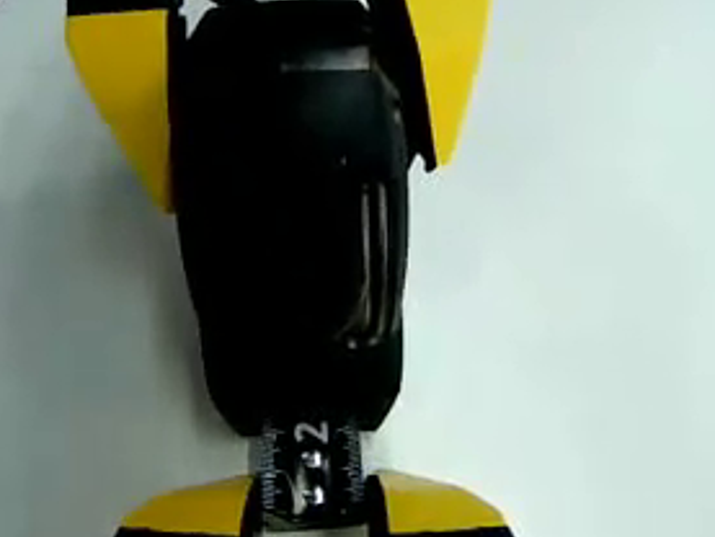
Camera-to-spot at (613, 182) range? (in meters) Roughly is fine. 0.20 m
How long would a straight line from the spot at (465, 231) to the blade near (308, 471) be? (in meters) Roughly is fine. 0.10 m
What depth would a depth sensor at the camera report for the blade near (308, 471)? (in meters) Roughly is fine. 0.12 m
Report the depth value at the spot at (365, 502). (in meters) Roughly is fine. 0.11 m
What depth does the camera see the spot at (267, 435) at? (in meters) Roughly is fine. 0.12 m
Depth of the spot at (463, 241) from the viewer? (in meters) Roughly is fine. 0.18 m
